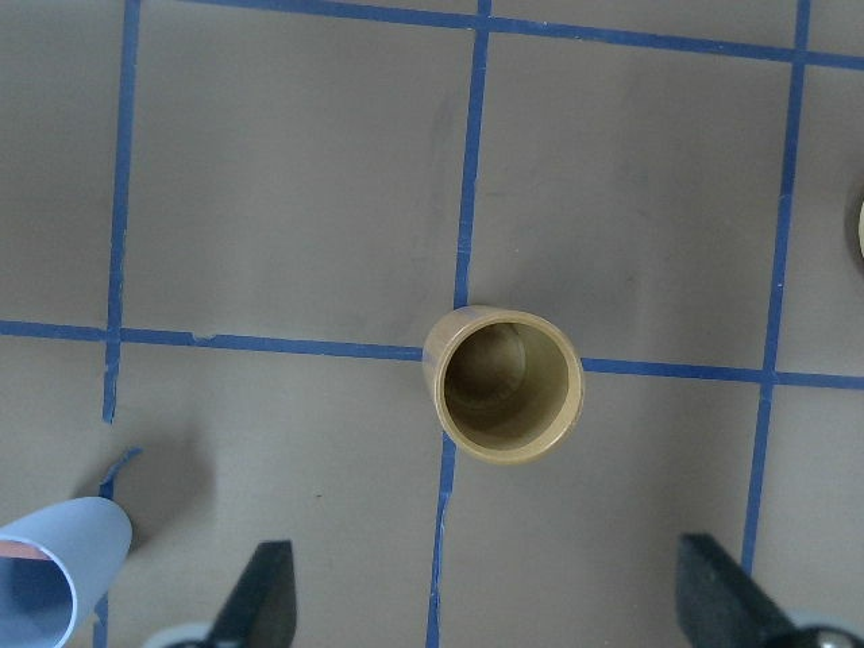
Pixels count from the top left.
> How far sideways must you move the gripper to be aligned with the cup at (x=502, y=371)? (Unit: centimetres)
3.6 centimetres to the right
